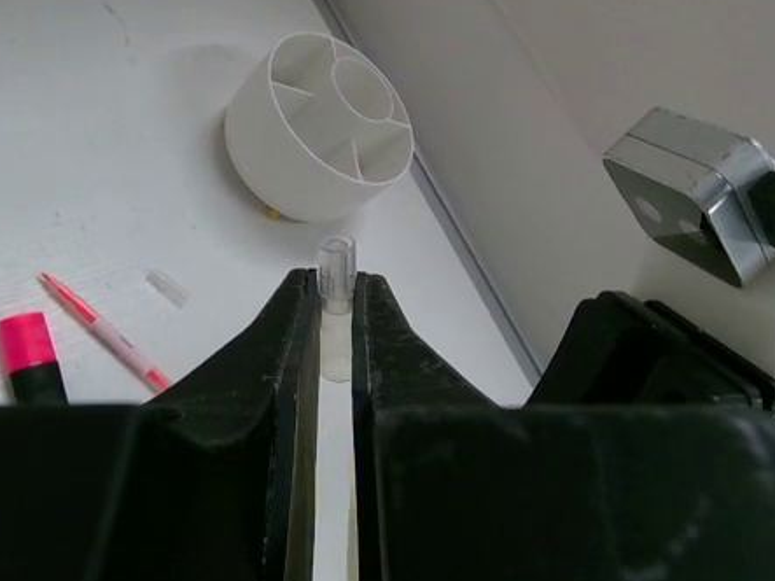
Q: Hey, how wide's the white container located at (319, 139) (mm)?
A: about 148 mm
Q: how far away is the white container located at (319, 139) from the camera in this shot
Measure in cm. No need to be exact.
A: about 56 cm
